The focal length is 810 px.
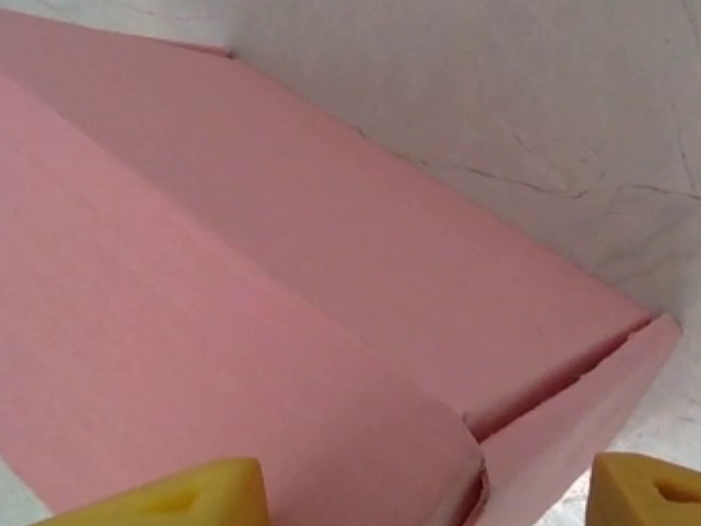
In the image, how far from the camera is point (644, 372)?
16.5cm

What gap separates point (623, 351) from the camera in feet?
0.50

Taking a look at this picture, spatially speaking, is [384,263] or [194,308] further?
[384,263]

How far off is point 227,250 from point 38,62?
0.07m

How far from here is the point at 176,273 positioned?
123 mm

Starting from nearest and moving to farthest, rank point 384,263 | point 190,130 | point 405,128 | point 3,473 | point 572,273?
point 384,263, point 190,130, point 572,273, point 405,128, point 3,473

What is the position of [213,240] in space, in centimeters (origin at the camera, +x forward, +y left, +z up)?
(12.3, 2.0, 0.4)

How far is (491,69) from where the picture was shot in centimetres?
19.7

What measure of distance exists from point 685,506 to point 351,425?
4.4cm

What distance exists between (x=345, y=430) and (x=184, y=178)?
0.181 feet

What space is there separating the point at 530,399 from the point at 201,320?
4.9 cm

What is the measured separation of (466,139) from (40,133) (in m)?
0.10

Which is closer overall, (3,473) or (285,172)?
(285,172)

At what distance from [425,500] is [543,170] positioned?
4.43 inches

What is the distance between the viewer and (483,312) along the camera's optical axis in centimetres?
14.0

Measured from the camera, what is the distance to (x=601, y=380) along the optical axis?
140mm

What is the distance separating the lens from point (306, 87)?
0.23m

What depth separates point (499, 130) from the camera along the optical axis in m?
0.20

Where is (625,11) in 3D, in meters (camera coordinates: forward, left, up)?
(0.176, -0.063, 0.057)

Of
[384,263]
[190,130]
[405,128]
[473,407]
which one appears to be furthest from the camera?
[405,128]

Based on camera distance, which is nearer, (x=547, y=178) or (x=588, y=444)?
(x=588, y=444)

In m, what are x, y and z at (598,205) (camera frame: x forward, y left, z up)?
(0.186, -0.058, 0.014)

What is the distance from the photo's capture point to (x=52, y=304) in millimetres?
127
